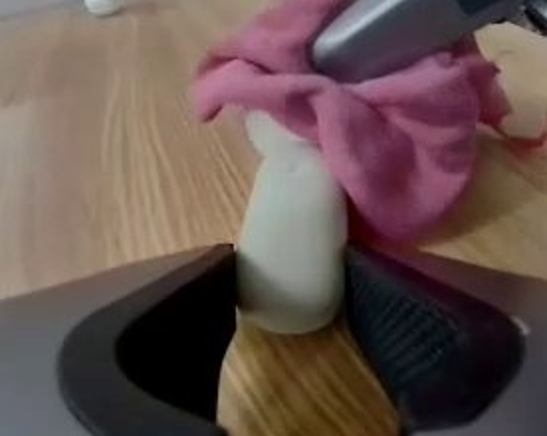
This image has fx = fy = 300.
- Tell me how far into the scene point column 433, row 155 sits, measured from the camera. (in m)
- I'd say 0.110 meters.
- Tell me how far into the scene the pink-red cloth at column 385, row 111 sits, measured from the camera. (in m)
- I'd say 0.101 meters.
- Tell me how far into the scene point column 448, row 224 sits, measured from the camera. (in m)
- I'd say 0.141 meters.
- Tell me how far into the scene point column 177, row 201 sits, measured from the camera. (in m)
- I'd say 0.152 meters.
